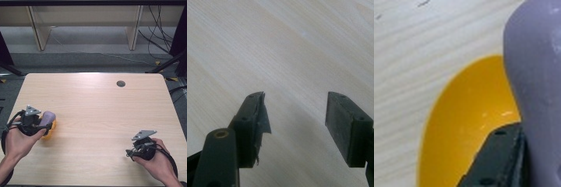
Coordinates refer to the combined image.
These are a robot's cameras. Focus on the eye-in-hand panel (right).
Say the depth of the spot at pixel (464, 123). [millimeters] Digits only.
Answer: 192
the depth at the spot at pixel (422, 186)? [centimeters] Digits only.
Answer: 17.6
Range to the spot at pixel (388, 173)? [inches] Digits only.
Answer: 9.3
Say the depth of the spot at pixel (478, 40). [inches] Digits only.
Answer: 10.7
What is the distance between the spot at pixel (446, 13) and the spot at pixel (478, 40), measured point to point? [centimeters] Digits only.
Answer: 3.5
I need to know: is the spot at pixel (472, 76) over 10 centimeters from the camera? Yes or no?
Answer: Yes
